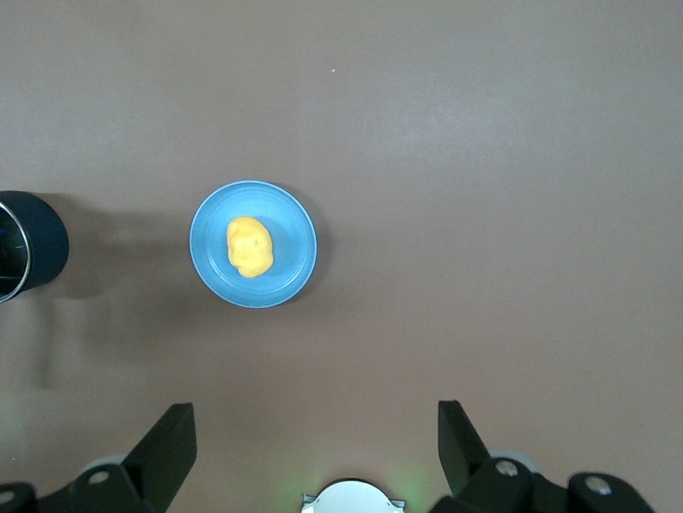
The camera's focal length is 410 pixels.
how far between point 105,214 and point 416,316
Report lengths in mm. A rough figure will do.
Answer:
526 millimeters.
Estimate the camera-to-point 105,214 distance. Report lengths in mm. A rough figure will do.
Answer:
661 millimeters.
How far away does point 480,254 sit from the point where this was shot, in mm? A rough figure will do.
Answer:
629 millimeters.
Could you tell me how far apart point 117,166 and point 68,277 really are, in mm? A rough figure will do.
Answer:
211 millimeters.
